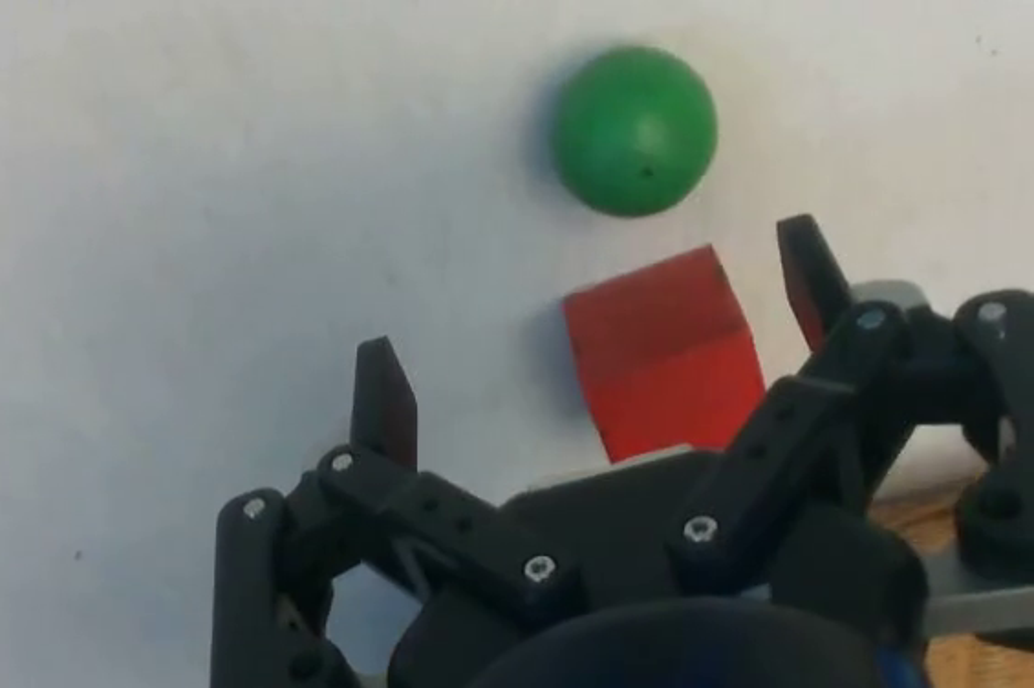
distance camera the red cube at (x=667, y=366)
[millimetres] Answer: Maybe 315 mm.
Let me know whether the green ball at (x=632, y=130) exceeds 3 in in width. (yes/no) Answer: No
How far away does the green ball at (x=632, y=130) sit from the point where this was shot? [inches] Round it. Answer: The depth is 11 in.
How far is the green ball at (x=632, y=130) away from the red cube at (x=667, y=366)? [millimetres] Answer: It comes to 68 mm.
